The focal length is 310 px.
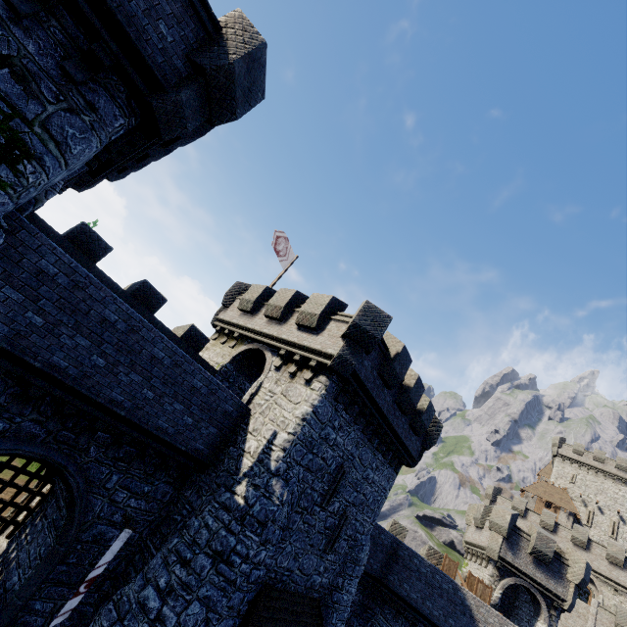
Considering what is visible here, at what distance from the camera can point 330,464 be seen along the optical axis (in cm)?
1323

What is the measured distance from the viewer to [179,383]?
1095 centimetres

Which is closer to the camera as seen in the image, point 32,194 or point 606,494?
point 32,194

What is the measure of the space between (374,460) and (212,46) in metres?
16.9

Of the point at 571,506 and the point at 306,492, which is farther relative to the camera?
the point at 571,506

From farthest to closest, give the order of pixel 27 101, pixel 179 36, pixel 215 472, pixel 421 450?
pixel 421 450 > pixel 215 472 > pixel 179 36 > pixel 27 101

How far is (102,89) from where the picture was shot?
6.07 m

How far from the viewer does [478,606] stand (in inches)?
755

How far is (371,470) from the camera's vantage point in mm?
15797

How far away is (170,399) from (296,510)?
643cm

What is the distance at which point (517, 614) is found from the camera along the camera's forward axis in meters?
24.6

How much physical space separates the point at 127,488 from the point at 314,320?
917 centimetres

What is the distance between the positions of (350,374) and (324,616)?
445 inches

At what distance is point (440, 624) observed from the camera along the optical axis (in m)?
18.9

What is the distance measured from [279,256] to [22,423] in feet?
49.4

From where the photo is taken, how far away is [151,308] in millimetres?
13930

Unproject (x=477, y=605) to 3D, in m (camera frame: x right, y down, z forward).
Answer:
(10.06, 17.93, 19.22)

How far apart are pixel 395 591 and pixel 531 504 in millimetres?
41277

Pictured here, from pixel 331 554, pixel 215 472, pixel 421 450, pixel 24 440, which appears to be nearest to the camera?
pixel 24 440

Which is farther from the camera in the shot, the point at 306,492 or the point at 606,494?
the point at 606,494

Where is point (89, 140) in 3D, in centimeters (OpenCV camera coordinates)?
(-437, -338, 612)

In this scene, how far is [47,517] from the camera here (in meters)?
10.8

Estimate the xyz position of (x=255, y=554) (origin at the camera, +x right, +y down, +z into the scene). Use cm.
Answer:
(-187, 773, 1004)
